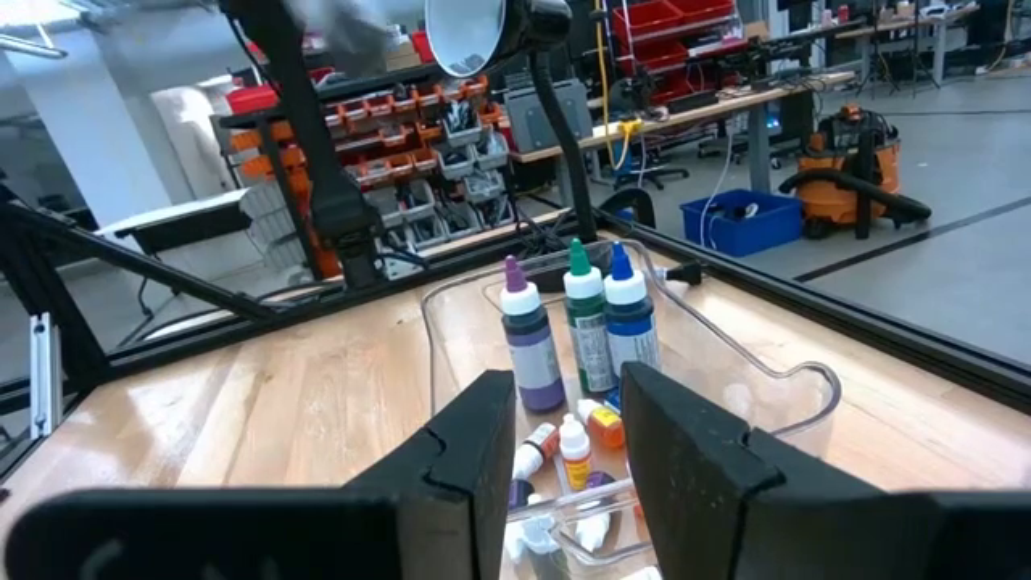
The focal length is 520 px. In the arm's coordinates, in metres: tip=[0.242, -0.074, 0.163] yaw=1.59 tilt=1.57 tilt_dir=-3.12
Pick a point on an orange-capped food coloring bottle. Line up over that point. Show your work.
Orange-capped food coloring bottle: pixel (603, 421)
Spot straight below the gripper: below the image
Offset right in the image: about 0.013 m
Offset up in the image: about 0.195 m
Image right, in the arm's axes = (cos(yaw), sin(yaw)) = (cos(1.59), sin(1.59)) = (-0.019, 1.000)
Image up, in the arm's axes = (-sin(yaw), cos(yaw)) = (-1.000, -0.019)
Move = offset right * image right + offset up * image up = 0.013 * (-0.019, 1.000) + 0.195 * (-1.000, -0.019) = (-0.195, 0.009) m
Target = tip + move = (0.242, -0.074) + (-0.195, 0.009) = (0.047, -0.065) m
Distance to move = sqrt((-0.195)^2 + 0.009^2) = 0.195 m
Already lined up (within 0.02 m)? 0.195 >= 0.02, so no
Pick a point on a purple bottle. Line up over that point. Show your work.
Purple bottle: pixel (527, 331)
Spot straight below the gripper: below the image
Offset right in the image: about -0.026 m
Offset up in the image: about 0.234 m
Image right, in the arm's axes = (cos(yaw), sin(yaw)) = (cos(1.59), sin(1.59)) = (-0.019, 1.000)
Image up, in the arm's axes = (-sin(yaw), cos(yaw)) = (-1.000, -0.019)
Move = offset right * image right + offset up * image up = -0.026 * (-0.019, 1.000) + 0.234 * (-1.000, -0.019) = (-0.234, -0.030) m
Target = tip + move = (0.242, -0.074) + (-0.234, -0.030) = (0.008, -0.104) m
Distance to move = sqrt((-0.234)^2 + (-0.030)^2) = 0.236 m
Already lined up (within 0.02 m)? 0.236 >= 0.02, so no
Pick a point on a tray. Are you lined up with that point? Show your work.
Tray: pixel (796, 395)
Spot straight below the gripper: below the image
Offset right in the image: about 0.142 m
Offset up in the image: about 0.202 m
Image right, in the arm's axes = (cos(yaw), sin(yaw)) = (cos(1.59), sin(1.59)) = (-0.019, 1.000)
Image up, in the arm's axes = (-sin(yaw), cos(yaw)) = (-1.000, -0.019)
Move = offset right * image right + offset up * image up = 0.142 * (-0.019, 1.000) + 0.202 * (-1.000, -0.019) = (-0.205, 0.138) m
Target = tip + move = (0.242, -0.074) + (-0.205, 0.138) = (0.037, 0.064) m
Distance to move = sqrt((-0.205)^2 + 0.138^2) = 0.247 m
Lined up (within 0.02 m)? 0.247 >= 0.02, so no
